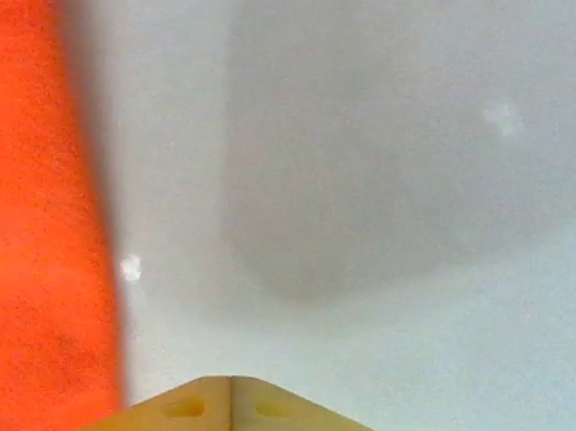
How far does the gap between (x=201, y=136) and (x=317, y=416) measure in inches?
1.71

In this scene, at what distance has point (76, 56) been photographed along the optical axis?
8.6 centimetres

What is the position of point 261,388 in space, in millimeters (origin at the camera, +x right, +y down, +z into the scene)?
(-4, 25, 87)

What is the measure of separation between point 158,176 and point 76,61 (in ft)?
0.071

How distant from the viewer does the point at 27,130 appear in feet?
0.286

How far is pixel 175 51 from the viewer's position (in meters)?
0.086

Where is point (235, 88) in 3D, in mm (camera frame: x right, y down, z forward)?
(-8, -19, 89)

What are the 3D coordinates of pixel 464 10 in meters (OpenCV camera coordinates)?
(0.024, -0.029, 0.087)

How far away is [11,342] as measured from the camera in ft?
0.342

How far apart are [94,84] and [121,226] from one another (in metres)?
0.024

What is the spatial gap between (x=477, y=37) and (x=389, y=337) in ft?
0.174

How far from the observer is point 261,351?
11.1 cm

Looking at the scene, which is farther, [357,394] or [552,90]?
[357,394]

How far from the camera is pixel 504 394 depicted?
119 mm

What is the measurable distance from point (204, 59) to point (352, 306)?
50 mm

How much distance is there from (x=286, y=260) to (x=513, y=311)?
0.041 meters

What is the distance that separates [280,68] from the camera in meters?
0.088

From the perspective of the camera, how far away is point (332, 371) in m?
0.114

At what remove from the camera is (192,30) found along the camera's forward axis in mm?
85

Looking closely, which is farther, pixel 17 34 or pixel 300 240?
pixel 300 240

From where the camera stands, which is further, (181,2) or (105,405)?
(105,405)
